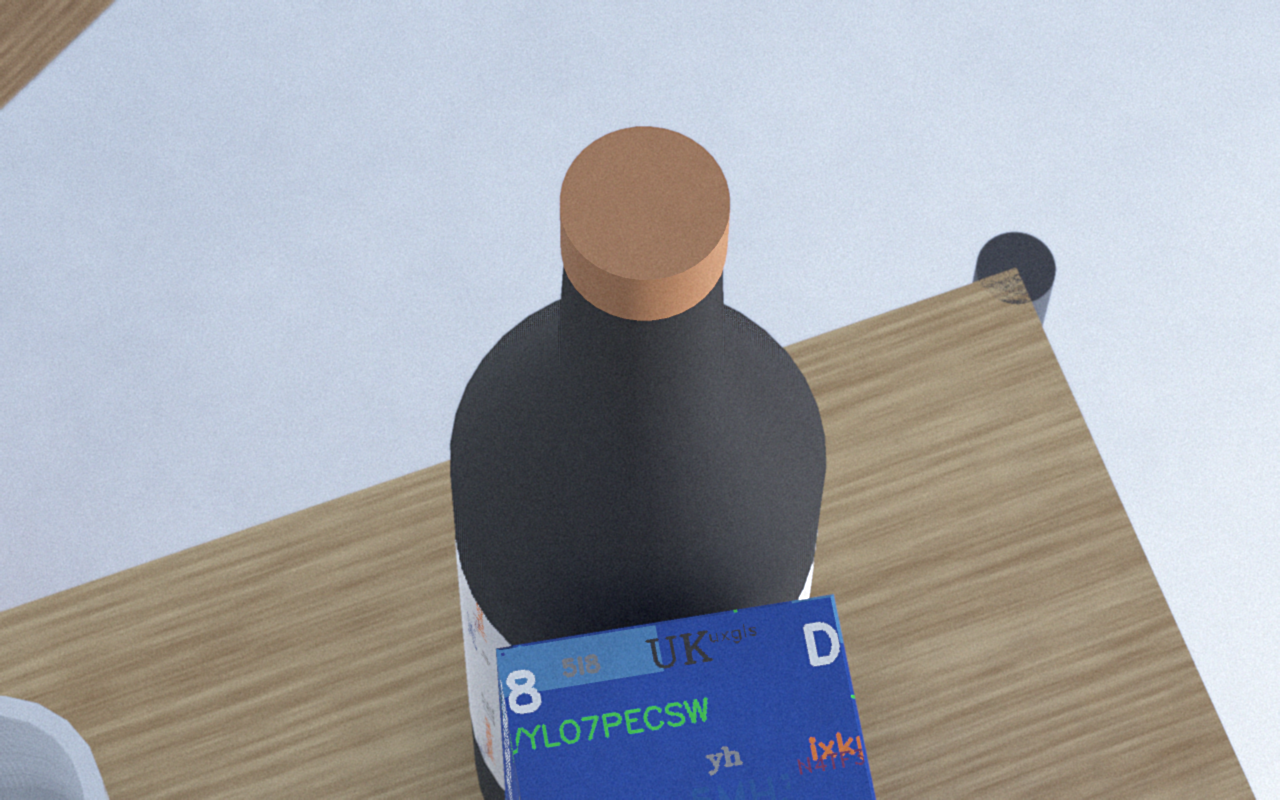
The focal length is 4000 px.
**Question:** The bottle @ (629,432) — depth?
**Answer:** about 75 cm

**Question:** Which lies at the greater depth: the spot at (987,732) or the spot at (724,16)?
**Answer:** the spot at (724,16)

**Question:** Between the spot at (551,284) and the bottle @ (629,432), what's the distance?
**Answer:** about 76 cm

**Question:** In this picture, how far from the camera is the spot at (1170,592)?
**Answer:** about 147 cm

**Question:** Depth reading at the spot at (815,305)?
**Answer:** about 151 cm

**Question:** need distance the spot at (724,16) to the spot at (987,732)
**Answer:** about 63 cm

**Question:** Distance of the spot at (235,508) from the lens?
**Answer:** about 148 cm

